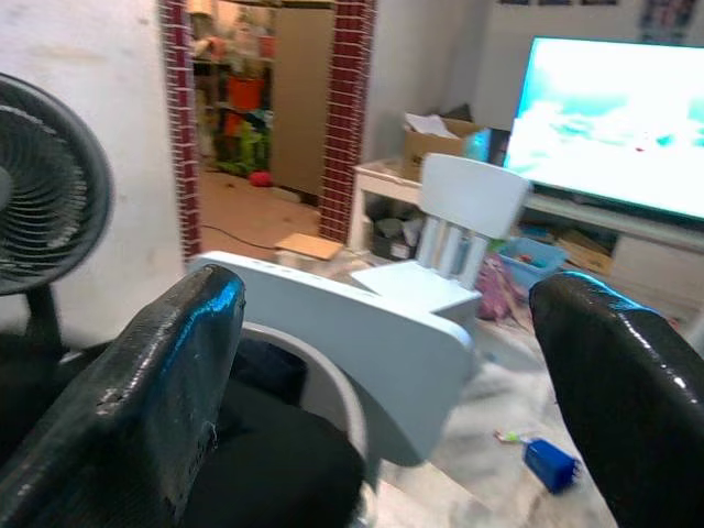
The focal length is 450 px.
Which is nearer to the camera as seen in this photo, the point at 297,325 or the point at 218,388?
the point at 218,388

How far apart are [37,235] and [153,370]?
661mm

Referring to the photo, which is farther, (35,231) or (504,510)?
(504,510)

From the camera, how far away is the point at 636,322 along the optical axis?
0.071 meters

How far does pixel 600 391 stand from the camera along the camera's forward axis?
0.076 meters

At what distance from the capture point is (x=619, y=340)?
0.070m

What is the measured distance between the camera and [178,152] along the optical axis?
4.243 feet

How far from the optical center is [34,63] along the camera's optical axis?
3.145ft

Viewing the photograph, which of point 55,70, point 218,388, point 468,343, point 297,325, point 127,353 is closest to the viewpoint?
point 127,353

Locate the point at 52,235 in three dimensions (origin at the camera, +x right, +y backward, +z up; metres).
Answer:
(-0.416, -0.598, 0.031)

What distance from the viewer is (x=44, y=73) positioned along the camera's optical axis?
0.979 m

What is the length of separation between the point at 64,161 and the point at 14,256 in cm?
14.2

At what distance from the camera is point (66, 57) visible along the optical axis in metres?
1.007

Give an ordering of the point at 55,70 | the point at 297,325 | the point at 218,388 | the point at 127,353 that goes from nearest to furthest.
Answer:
the point at 127,353 < the point at 218,388 < the point at 297,325 < the point at 55,70

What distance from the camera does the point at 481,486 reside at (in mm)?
1075

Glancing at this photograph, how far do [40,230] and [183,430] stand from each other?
656 mm

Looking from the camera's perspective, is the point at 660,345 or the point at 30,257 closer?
the point at 660,345

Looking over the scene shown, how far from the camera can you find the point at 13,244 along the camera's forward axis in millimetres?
571

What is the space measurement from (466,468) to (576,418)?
117.6 cm

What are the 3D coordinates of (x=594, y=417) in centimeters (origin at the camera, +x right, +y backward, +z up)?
(4.3, -7.8, -2.8)

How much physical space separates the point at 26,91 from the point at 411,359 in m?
0.576

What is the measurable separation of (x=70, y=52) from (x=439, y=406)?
1117mm

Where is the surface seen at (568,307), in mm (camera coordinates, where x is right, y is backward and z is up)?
(42, -85, -9)
